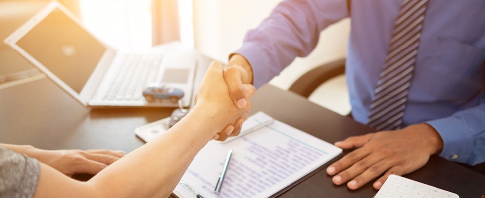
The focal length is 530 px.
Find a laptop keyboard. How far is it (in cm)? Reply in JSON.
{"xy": [133, 77], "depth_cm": 157.9}
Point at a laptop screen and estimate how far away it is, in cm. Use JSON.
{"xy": [64, 48], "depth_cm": 148.5}
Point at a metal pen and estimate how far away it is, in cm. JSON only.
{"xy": [222, 174], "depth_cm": 112.3}
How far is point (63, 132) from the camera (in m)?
1.317
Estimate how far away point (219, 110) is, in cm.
126.3
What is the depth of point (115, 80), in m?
1.552
